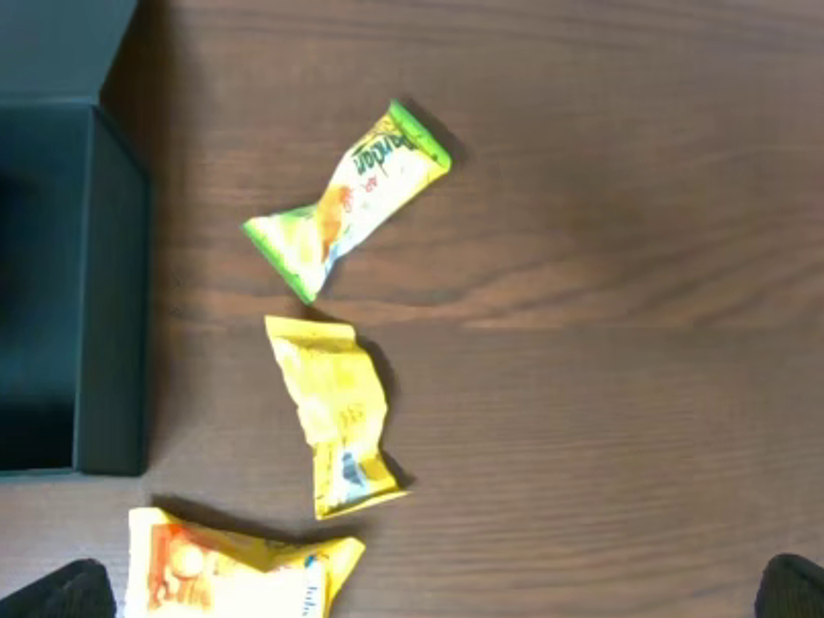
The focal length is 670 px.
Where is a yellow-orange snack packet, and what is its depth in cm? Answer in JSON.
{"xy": [242, 586], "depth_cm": 33.0}
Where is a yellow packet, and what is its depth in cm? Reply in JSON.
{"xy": [334, 385], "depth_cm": 35.2}
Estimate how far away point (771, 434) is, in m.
0.398
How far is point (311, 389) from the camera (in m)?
0.348
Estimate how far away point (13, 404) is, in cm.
36.6
